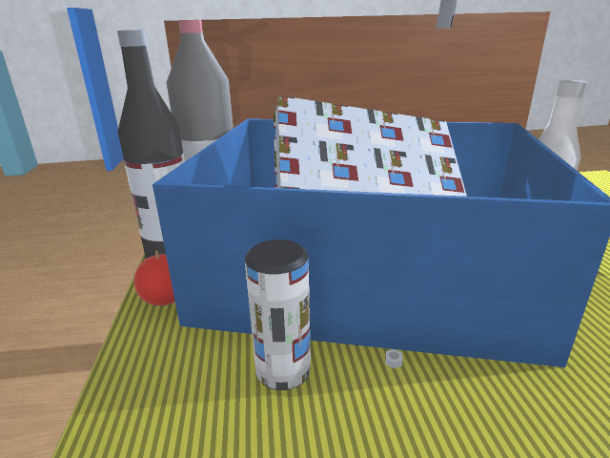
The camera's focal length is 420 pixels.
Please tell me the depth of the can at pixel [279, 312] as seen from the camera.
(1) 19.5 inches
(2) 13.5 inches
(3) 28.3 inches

(2)

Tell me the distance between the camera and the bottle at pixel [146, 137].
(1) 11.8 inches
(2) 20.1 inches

(2)

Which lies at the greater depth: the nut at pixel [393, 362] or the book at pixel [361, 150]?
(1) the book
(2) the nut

(1)

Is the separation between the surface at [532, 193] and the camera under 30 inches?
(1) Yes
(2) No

(1)

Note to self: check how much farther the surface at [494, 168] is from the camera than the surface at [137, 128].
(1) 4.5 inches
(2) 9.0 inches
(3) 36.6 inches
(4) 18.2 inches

(1)

